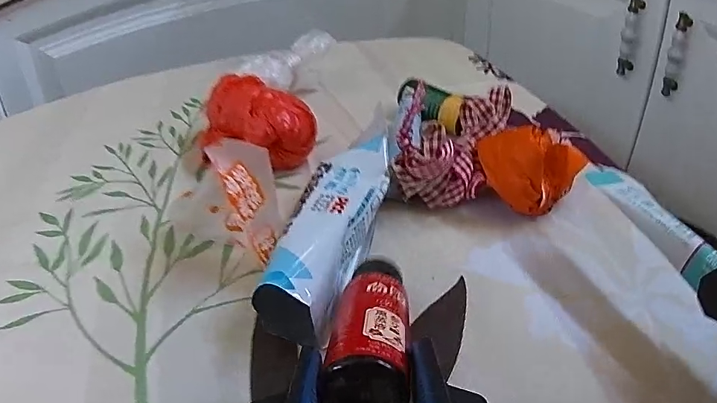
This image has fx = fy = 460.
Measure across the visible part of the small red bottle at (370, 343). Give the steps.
Real size ≈ 2.0 cm
Edge pixels: (328, 343), (407, 343)
Size in the image = 407 - 328 = 79 px
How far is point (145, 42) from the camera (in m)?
0.53
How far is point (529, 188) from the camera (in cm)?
19.2
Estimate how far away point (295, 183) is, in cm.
23.4
